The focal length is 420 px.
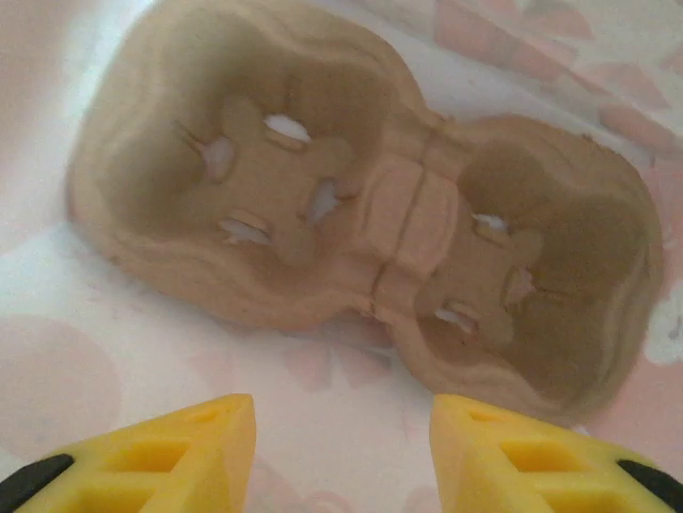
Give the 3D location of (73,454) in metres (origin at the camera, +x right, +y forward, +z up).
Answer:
(-0.041, 0.064, -0.031)

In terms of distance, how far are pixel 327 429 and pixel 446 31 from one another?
0.692ft

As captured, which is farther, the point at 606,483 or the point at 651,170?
the point at 651,170

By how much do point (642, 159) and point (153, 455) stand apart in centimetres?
26.6

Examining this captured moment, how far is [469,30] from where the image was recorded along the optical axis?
0.20 metres

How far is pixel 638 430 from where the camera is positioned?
0.26 meters

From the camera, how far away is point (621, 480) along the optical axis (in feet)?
0.19

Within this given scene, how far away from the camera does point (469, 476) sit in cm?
6.8

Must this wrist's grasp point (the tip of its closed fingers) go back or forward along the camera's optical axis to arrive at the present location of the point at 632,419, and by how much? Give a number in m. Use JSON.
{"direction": "forward", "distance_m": 0.161}

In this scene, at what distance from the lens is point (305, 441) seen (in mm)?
227

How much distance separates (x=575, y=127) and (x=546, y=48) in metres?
0.04

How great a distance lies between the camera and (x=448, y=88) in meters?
0.21

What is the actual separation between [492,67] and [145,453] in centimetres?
21.7

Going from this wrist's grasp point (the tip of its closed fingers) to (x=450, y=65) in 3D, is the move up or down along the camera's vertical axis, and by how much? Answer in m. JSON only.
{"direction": "up", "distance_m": 0.129}

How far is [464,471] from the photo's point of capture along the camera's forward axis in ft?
0.23

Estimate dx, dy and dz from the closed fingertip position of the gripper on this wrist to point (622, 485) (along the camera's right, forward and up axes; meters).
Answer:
(0.038, -0.037, 0.004)

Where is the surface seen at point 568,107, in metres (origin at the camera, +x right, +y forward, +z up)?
(0.120, 0.216, 0.078)

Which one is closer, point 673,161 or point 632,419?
point 673,161

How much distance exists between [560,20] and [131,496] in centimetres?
25.4

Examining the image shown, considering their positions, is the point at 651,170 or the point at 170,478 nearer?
the point at 170,478

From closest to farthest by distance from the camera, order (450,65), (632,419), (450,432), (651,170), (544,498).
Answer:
(544,498) → (450,432) → (450,65) → (651,170) → (632,419)

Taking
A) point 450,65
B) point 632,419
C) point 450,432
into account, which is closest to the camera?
point 450,432

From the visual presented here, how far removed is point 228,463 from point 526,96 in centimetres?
21.5

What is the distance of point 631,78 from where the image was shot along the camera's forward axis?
0.22 metres

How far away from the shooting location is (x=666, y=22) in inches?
8.36

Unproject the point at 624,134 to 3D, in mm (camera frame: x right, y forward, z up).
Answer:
(154, 222, 66)

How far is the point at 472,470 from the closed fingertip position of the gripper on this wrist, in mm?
34
